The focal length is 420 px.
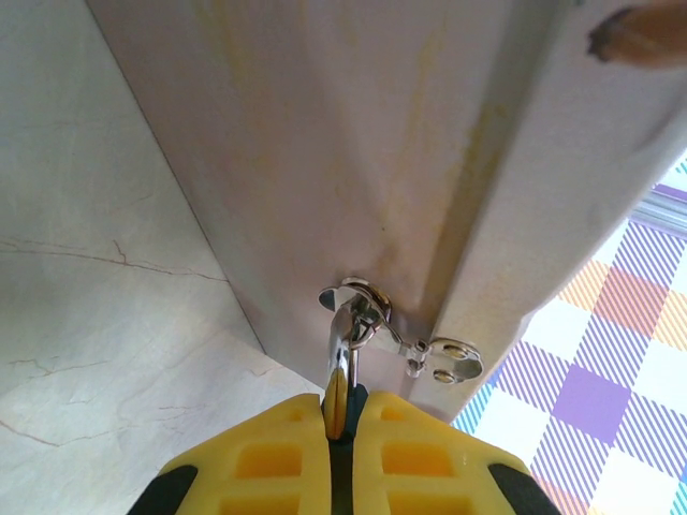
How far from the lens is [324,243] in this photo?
0.289 feet

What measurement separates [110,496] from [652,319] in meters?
0.771

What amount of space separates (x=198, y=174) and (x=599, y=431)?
2.390ft

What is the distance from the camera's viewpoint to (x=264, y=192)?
85mm

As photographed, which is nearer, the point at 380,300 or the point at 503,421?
the point at 380,300

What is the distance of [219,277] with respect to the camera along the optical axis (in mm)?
138

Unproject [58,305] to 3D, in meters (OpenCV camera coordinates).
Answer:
(-0.059, 0.010, 0.088)

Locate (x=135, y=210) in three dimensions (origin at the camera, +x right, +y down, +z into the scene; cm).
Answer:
(-4.6, -1.1, 9.6)

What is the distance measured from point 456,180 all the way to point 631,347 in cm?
75.3

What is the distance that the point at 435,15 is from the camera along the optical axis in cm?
4.4

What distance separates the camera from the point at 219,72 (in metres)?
0.065

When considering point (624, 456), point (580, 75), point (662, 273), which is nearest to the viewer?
point (580, 75)

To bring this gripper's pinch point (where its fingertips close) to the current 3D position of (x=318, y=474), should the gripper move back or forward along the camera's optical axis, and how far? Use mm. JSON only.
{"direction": "back", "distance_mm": 33}

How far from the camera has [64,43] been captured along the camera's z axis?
0.069 m

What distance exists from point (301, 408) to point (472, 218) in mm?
49

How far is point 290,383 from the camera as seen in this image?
0.842 feet

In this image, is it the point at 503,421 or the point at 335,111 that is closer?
the point at 335,111

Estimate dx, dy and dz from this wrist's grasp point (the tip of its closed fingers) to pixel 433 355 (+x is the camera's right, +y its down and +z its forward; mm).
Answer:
(22, -12, 6)

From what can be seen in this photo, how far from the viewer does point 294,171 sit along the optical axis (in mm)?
75

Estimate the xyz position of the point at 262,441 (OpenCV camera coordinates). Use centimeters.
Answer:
(-1.3, 3.1, 7.0)

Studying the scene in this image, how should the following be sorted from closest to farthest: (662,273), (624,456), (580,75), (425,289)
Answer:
(580,75), (425,289), (624,456), (662,273)

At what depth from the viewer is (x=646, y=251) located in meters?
0.689

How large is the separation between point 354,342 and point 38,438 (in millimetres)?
79

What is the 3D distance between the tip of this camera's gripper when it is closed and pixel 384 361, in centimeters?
3.3

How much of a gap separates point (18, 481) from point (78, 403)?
0.020 meters

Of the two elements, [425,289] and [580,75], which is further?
[425,289]

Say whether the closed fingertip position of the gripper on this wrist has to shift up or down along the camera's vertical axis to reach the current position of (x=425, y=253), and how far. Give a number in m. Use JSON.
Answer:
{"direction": "up", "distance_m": 0.036}
